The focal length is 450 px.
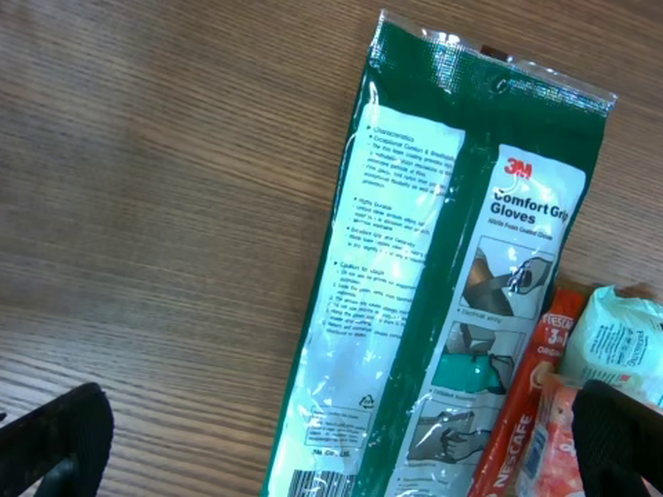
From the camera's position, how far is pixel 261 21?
21.9 cm

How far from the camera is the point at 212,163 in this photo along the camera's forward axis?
0.228 m

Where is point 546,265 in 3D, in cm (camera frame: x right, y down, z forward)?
(11.7, 0.9, 24.0)

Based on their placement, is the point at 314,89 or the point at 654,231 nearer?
the point at 314,89

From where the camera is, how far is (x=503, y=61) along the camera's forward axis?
224 millimetres

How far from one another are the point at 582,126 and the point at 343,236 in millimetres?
143

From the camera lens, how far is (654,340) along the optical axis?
230 millimetres

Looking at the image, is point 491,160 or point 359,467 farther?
point 359,467

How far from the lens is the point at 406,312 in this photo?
235 mm

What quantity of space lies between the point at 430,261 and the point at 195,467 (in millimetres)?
175

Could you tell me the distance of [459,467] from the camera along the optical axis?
25.9cm

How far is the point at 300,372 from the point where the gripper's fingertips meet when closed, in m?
0.145

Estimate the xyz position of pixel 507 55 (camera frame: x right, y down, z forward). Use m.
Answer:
(0.090, -0.099, 0.226)

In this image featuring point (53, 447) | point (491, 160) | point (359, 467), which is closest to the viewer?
point (53, 447)

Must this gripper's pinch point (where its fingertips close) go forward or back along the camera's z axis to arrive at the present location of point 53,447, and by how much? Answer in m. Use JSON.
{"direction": "back", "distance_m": 0.020}

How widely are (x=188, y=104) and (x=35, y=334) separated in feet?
0.467

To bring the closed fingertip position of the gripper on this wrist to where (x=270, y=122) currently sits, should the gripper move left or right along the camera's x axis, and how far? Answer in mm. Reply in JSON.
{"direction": "left", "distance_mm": 33}

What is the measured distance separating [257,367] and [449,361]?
0.345 ft

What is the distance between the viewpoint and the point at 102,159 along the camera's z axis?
0.732 ft

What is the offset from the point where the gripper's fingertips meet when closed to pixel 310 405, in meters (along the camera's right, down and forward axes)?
(-0.013, 0.050, 0.144)

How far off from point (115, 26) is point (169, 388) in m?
0.184

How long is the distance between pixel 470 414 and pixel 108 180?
0.230m

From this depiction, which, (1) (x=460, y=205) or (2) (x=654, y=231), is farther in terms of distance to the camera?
(2) (x=654, y=231)

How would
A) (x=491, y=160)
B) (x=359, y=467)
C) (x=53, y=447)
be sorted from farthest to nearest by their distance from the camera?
(x=359, y=467) > (x=491, y=160) > (x=53, y=447)

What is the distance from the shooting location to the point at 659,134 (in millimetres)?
249

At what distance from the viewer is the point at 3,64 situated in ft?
0.696

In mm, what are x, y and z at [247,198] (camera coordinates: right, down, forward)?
(-43, -26, 233)
